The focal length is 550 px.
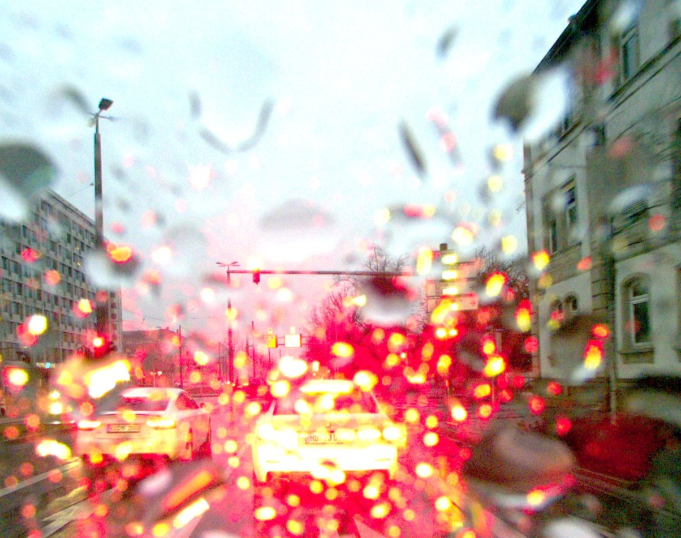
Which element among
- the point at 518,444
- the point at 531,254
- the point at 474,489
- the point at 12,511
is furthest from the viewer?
the point at 531,254

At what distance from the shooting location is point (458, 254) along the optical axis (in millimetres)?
20512

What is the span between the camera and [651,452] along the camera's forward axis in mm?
8108

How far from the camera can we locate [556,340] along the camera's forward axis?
68.8 ft

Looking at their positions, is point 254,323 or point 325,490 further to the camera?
point 254,323

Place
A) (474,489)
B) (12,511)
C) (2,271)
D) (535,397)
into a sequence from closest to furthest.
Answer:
1. (12,511)
2. (474,489)
3. (535,397)
4. (2,271)

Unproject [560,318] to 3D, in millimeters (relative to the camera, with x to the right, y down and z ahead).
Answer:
(7961, 1927, 21069)

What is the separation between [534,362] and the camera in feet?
73.1

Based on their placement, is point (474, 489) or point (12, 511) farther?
point (474, 489)

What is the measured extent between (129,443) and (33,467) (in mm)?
2332

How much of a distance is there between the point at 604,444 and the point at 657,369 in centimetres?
864

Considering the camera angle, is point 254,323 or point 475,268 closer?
point 475,268

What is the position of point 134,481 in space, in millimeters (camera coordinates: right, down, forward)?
(-3225, 3216, 7842)

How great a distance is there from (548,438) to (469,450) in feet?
15.7

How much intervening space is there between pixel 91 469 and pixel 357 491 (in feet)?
14.9

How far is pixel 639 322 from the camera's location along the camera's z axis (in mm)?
16834

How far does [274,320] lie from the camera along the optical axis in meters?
72.3

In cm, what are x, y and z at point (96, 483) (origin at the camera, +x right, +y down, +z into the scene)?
(-378, 322, 770)

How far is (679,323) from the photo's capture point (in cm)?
1471

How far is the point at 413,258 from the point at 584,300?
18.9 ft

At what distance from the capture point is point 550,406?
19921mm

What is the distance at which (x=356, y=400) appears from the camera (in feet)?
20.3

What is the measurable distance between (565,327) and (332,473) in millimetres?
16101
